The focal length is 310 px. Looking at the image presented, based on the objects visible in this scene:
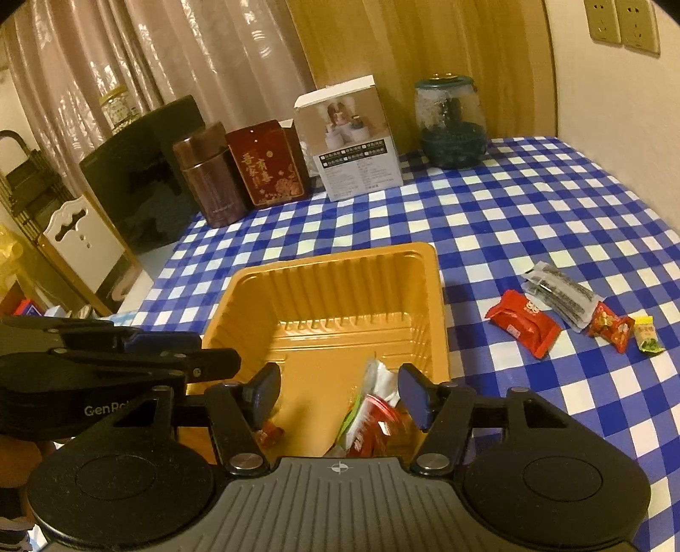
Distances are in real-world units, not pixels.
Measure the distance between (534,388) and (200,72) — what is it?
5.217 feet

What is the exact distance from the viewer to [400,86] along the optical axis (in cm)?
47.9

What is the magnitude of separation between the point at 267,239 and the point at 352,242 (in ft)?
0.481

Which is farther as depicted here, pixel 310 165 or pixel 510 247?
pixel 310 165

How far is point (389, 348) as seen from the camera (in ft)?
0.921

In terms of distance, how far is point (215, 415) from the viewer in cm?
7.4

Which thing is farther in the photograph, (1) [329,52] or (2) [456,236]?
(1) [329,52]

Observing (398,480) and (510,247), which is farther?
(510,247)

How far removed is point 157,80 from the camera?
1096 millimetres

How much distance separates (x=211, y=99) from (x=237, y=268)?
122.2 centimetres

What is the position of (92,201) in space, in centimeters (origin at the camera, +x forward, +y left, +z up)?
(110.4, 109.7, 42.6)

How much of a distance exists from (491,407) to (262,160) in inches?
20.61

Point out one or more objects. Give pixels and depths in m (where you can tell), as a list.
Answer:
- dark grey packet (560, 292): 0.232 m
- red candy (610, 327)
- green-white packet (378, 377)
- orange plastic tray (437, 297): 0.224 m
- yellow-green candy (646, 337)
- red packet (525, 325): 0.228 m

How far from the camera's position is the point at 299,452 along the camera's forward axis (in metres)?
0.231

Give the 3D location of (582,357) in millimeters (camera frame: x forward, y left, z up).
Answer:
(201, -211, -54)

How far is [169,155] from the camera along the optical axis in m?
0.676

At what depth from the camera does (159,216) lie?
2.556 feet

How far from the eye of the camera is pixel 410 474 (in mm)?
54
